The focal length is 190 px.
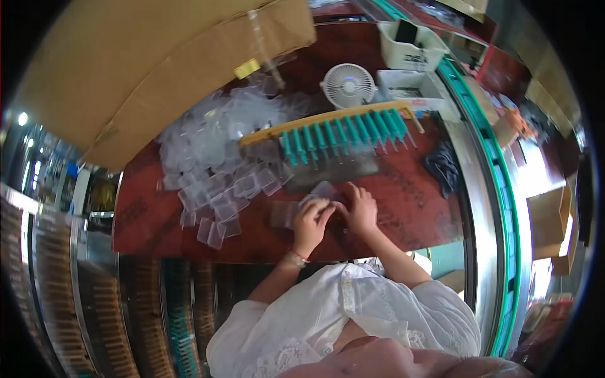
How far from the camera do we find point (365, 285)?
289 millimetres

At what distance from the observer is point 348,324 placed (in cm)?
22.1

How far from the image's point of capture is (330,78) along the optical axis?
504 mm

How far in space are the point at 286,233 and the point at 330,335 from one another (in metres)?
0.394

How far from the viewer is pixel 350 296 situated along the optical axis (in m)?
0.269

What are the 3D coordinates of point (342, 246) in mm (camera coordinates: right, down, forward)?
(132, 139, 517)

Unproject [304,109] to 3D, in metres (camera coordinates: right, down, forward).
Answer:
(0.033, -0.321, 0.668)

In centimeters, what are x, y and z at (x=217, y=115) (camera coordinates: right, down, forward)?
(-23.4, -24.4, 51.4)

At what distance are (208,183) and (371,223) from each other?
1.739ft

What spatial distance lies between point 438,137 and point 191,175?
89.1 centimetres

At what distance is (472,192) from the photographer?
1.446 feet

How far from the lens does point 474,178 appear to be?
44.4 cm

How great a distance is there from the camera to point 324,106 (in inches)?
26.96

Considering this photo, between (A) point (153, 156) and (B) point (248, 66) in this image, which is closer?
(B) point (248, 66)

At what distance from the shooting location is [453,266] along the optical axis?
112.9 cm

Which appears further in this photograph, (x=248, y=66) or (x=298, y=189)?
(x=298, y=189)

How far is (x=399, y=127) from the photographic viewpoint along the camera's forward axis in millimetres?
428

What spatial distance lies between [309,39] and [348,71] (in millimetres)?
204

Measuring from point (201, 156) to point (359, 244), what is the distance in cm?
54.2

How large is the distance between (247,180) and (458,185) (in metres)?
0.696

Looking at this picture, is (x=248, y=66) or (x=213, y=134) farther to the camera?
(x=213, y=134)
